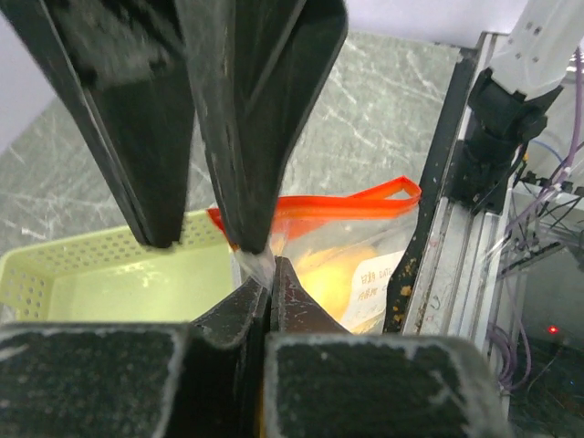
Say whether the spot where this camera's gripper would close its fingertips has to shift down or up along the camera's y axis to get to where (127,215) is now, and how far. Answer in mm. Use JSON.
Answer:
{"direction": "up", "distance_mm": 20}

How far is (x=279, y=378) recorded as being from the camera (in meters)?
0.031

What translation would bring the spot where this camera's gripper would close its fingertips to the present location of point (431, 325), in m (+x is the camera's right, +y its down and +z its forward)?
(0.166, 0.105, 0.274)

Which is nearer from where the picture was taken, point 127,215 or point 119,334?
point 119,334

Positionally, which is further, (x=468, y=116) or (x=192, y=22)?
(x=468, y=116)

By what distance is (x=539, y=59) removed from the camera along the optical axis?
35.1cm

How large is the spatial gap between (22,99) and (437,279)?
766 mm

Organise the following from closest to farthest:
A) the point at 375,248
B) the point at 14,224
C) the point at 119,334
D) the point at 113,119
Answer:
the point at 119,334 → the point at 113,119 → the point at 375,248 → the point at 14,224

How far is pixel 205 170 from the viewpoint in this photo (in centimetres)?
57.1

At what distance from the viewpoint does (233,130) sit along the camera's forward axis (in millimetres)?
80

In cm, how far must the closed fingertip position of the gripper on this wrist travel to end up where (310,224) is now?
2.3

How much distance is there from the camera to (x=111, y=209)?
554mm

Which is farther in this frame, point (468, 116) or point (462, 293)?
point (468, 116)

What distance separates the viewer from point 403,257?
48.3 centimetres

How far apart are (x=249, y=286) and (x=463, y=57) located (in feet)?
2.336

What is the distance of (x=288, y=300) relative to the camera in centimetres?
10.1

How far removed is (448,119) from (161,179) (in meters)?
0.578

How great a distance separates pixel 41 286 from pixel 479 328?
0.561 meters

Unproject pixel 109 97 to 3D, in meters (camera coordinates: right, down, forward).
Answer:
(-0.047, -0.032, 0.090)

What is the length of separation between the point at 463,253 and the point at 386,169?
0.536 ft

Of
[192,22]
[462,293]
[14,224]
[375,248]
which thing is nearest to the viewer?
[192,22]

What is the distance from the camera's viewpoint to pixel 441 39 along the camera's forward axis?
0.702 m

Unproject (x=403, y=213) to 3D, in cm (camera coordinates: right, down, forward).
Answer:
(6.3, -0.5, 19.9)

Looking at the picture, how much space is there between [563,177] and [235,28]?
1.880 ft

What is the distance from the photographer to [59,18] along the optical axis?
8.0 centimetres

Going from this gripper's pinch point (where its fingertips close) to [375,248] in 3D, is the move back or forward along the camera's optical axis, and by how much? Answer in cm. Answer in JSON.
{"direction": "forward", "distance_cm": 5.2}

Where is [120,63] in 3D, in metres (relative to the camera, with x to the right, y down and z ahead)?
(-0.045, -0.042, 0.094)
